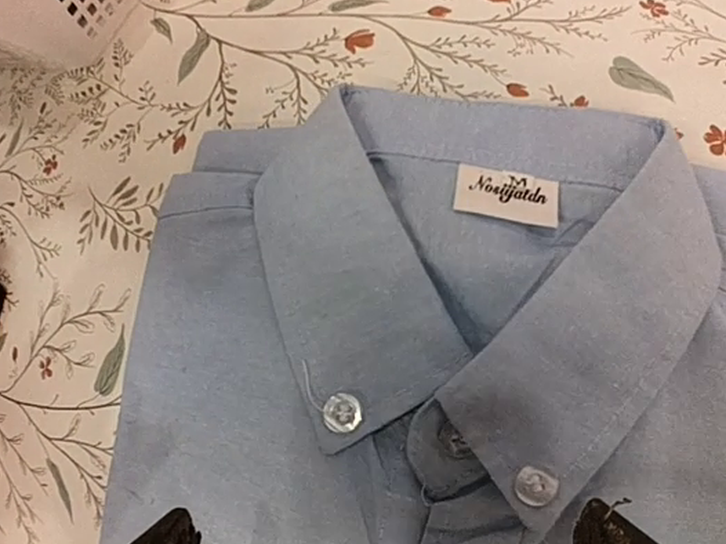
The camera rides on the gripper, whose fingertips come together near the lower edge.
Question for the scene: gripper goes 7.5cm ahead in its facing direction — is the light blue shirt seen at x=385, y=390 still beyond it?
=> no
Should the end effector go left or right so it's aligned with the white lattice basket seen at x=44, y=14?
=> The white lattice basket seen at x=44, y=14 lies to the gripper's left.
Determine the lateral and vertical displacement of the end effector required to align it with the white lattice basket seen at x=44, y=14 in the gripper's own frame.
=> The in-plane displacement from the gripper axis to the white lattice basket seen at x=44, y=14 amounts to 190mm to the left and 151mm up.
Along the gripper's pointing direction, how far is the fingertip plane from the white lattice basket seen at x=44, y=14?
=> The approach-axis offset between the TCP and the white lattice basket seen at x=44, y=14 is 173mm.
